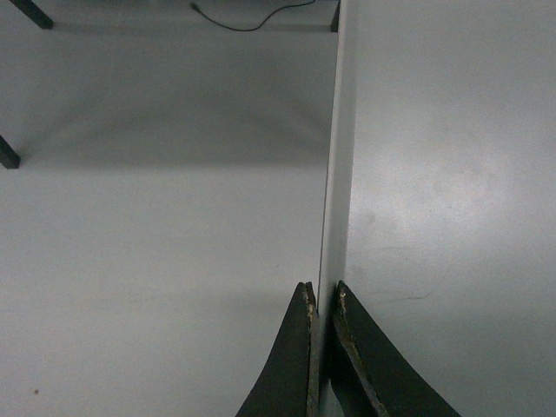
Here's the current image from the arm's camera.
For this photo, is point (407, 188) or point (329, 372) closer to the camera?
[a] point (407, 188) [b] point (329, 372)
b
Distance between point (522, 290) and point (407, 188) please
[a] 4.6 cm [b] 8.2 cm
a
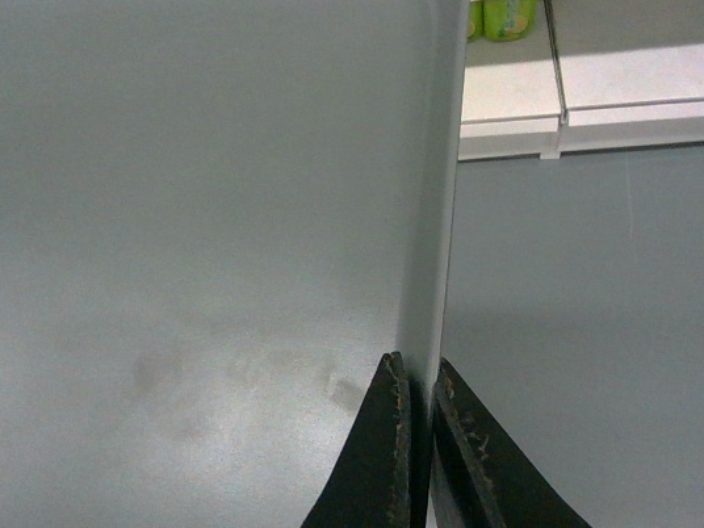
For this photo, is point (176, 4) or point (21, 248) closer to the camera?
[a] point (176, 4) [b] point (21, 248)
b
Distance between point (21, 248) and point (314, 150) please
[a] 7.7 cm [b] 14.5 cm [c] 27.1 cm
a
